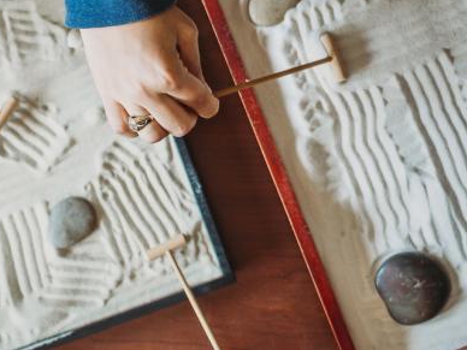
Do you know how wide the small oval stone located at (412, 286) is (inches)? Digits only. 2.2
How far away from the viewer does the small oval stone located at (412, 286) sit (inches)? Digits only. 25.9
